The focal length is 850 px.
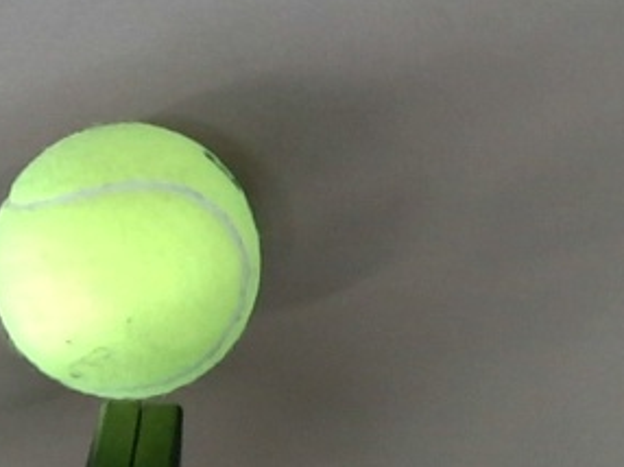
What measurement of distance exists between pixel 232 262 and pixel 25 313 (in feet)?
0.157

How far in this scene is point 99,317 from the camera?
185 millimetres

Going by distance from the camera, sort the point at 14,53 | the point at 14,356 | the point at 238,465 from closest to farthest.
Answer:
1. the point at 14,53
2. the point at 14,356
3. the point at 238,465

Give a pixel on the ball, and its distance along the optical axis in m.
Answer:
(125,256), 0.181 m

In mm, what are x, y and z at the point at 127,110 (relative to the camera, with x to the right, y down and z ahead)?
(-49, -33, 221)

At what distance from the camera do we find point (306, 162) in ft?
0.765

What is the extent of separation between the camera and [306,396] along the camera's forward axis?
0.253 metres

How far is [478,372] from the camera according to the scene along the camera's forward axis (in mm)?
259

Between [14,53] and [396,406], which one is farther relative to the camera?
[396,406]

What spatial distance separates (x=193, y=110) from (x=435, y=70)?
2.61 inches

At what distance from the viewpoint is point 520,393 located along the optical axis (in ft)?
0.863

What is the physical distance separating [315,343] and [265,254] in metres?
0.031

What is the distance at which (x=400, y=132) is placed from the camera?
23.5cm

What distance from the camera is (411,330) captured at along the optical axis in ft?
0.828

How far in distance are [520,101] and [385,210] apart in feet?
0.155

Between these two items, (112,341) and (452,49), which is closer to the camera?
(112,341)

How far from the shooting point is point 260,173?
0.232 m

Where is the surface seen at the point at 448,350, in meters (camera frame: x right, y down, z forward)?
(0.038, 0.033, 0.256)
